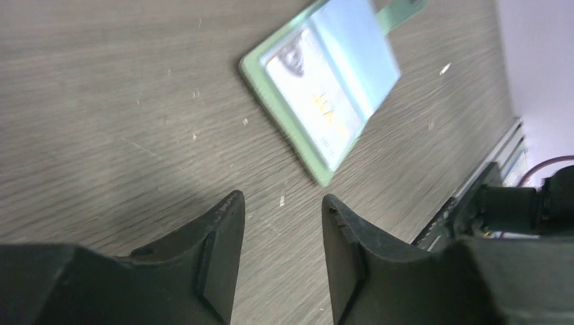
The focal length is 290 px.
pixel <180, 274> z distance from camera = 2.4 inches
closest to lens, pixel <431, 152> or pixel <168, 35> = pixel <168, 35>
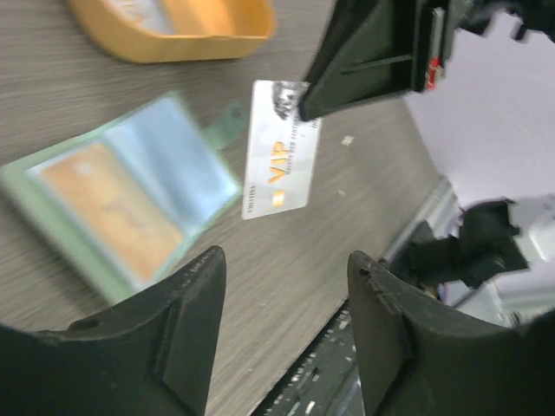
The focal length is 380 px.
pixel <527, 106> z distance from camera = 24.6 inches
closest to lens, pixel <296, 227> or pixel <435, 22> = pixel <435, 22>
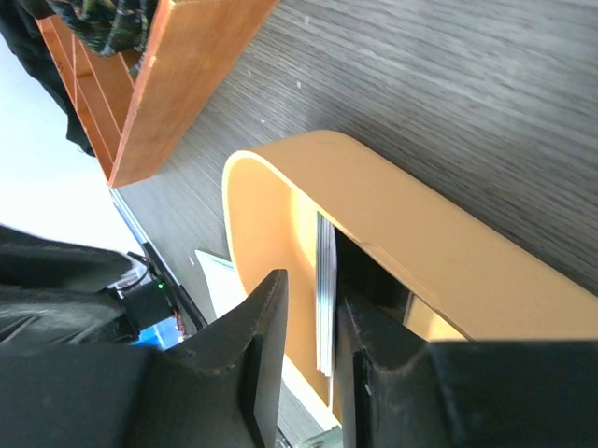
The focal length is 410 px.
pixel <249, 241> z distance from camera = 7.7 inches
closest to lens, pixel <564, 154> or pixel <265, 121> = pixel <564, 154>
